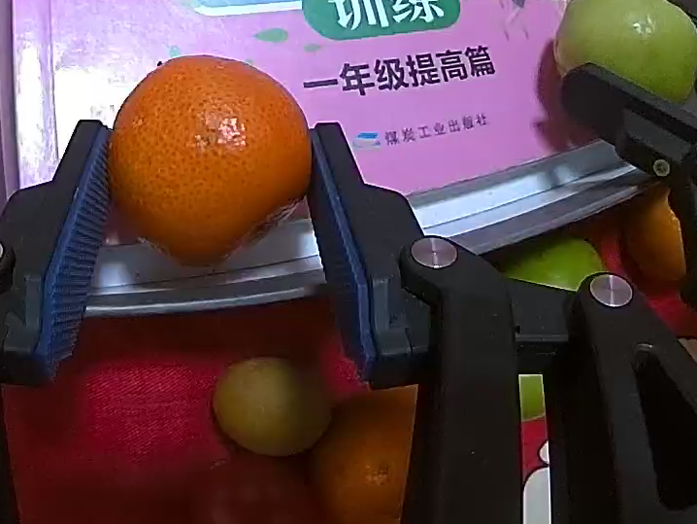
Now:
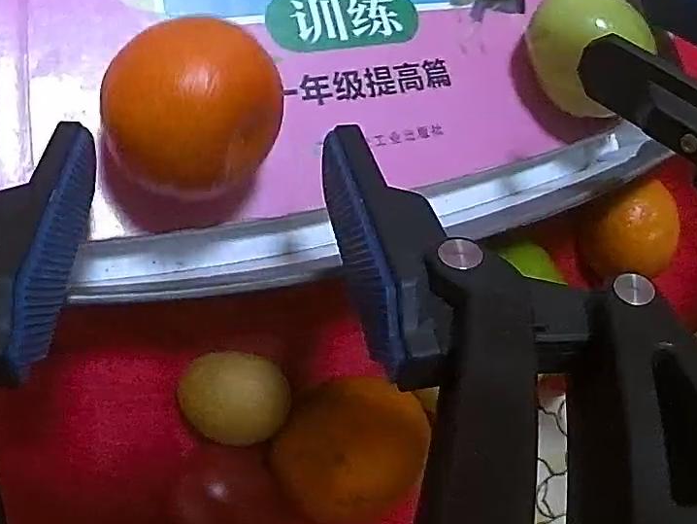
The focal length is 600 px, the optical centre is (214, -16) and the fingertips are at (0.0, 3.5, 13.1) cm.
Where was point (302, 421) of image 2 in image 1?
[342, 431]
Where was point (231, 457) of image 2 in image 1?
[267, 466]
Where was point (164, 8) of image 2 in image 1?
out of view
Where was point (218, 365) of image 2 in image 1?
[255, 372]
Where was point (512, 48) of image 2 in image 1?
[554, 34]
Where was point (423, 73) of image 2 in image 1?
[466, 61]
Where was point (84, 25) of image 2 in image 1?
[111, 14]
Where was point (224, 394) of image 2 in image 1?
[259, 402]
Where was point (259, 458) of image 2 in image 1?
[298, 469]
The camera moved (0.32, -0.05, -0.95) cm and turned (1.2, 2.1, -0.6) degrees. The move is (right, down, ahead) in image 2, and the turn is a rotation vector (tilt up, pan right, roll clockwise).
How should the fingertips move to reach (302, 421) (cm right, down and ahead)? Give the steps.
In image 1: (342, 431)
Lens distortion: too large to triangulate
Depth ≈ 11.4 cm
Right of the camera ≈ 2.1 cm
Down from the camera ≈ 10.4 cm
From the fingertips = (right, down, depth) - fingertips = (2.1, 10.4, 11.4) - (0.0, 3.5, 13.1) = (2.1, 6.9, -1.7) cm
Between the fingers? no
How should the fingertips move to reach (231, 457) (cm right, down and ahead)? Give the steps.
In image 1: (267, 466)
Lens distortion: too large to triangulate
Depth ≈ 11.2 cm
Right of the camera ≈ 0.4 cm
Down from the camera ≈ 11.4 cm
From the fingertips = (right, down, depth) - fingertips = (0.4, 11.4, 11.2) - (0.0, 3.5, 13.1) = (0.4, 7.9, -1.9) cm
Between the fingers? no
